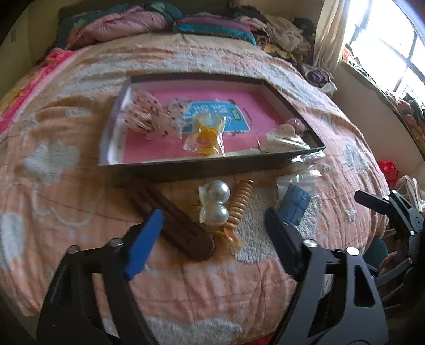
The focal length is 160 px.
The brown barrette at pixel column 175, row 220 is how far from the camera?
I'd say 5.9 inches.
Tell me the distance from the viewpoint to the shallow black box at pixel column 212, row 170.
6.9 inches.
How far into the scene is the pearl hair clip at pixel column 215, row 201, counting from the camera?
The camera is 5.8 inches from the pearl hair clip at pixel column 215, row 201.
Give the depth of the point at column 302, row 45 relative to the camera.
About 45.7 inches.
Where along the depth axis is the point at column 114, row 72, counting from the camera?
12.4 inches or so.
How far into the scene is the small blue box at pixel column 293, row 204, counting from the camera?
Around 6.4 inches.
